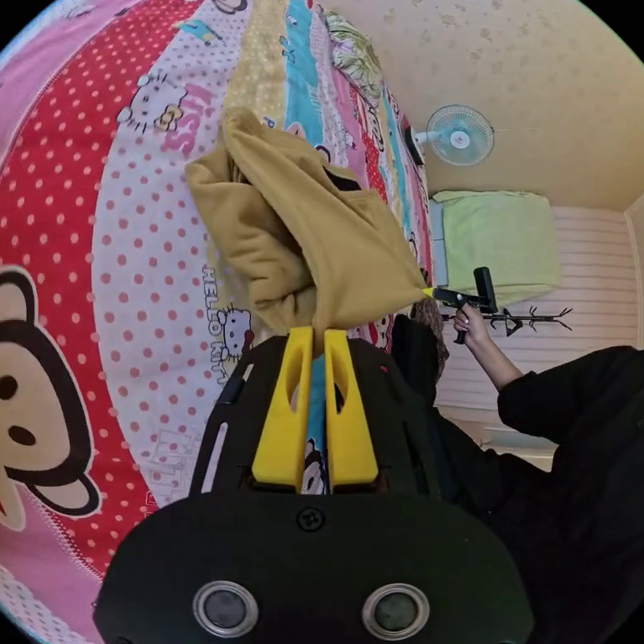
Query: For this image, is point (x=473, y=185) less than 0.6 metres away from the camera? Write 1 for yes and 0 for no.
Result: 0
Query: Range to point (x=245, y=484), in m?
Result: 0.06
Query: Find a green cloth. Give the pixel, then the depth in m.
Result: (x=496, y=244), 1.46 metres
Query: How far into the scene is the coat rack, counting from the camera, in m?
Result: 1.46
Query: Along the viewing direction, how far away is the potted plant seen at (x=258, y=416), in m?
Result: Potted plant not found
